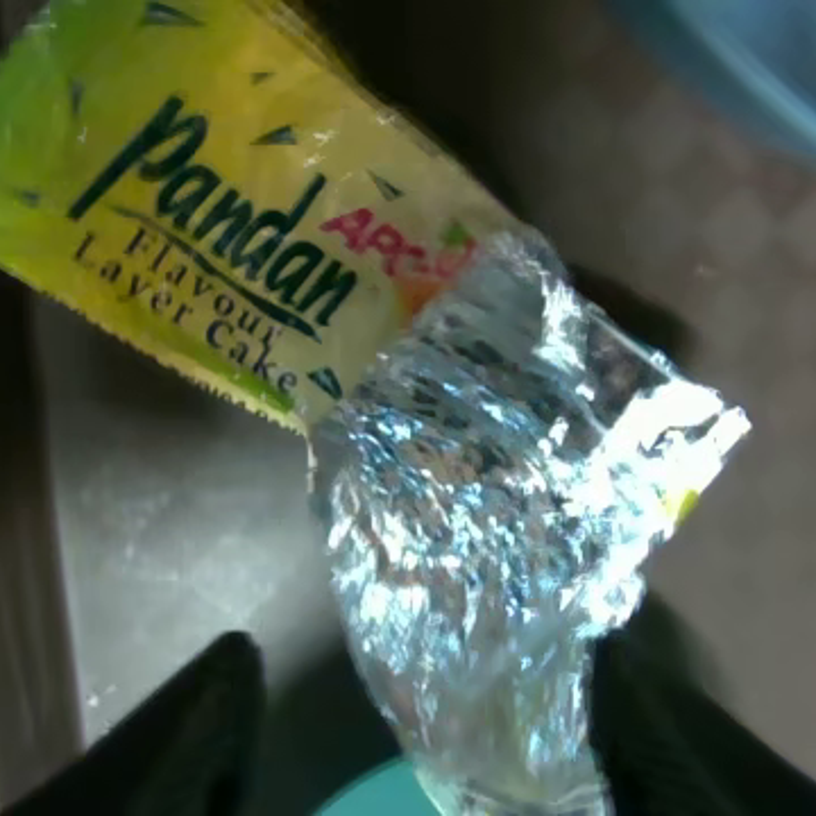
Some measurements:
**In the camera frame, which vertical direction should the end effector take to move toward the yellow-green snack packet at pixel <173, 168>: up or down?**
up

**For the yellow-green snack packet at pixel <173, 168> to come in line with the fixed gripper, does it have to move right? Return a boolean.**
true

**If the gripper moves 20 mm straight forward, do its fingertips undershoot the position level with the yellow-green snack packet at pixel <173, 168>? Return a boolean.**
true

